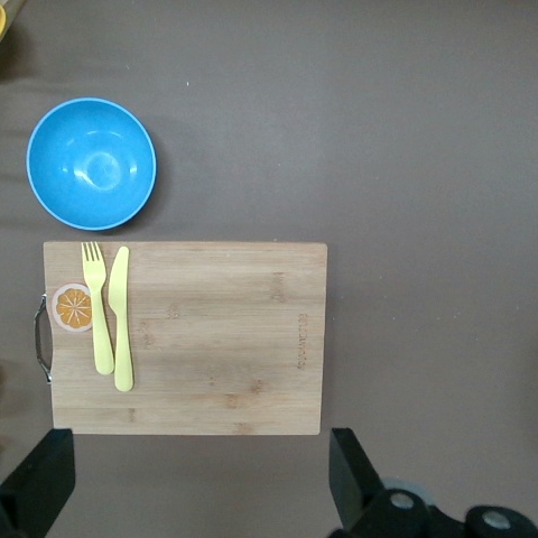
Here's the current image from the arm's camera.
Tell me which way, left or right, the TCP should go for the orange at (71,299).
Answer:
My answer: left.
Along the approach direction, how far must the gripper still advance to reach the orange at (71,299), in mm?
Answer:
I'd say 339 millimeters.
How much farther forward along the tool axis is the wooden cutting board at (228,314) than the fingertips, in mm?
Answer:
Something like 347 millimeters.
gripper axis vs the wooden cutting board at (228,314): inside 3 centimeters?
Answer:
Yes.
